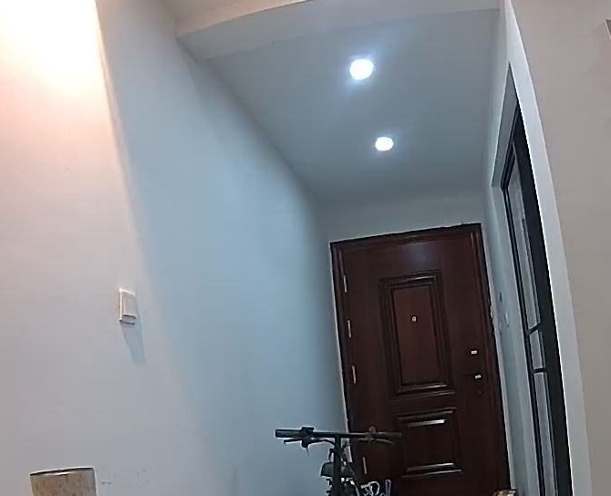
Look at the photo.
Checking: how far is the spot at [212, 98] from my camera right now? I'd estimate 2.44 m.
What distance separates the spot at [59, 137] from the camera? 1.35 m from the camera.
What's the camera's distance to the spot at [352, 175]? It's about 3.92 m away.
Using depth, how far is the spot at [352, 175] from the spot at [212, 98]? My estimate is 1.66 m.
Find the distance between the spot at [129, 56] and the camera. It's 1.74 m away.
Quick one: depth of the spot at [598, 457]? 1.32 m or so.
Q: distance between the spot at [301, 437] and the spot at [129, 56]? The distance is about 1.54 m.
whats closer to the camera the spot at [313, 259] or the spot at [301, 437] The spot at [301, 437], by the look of it.
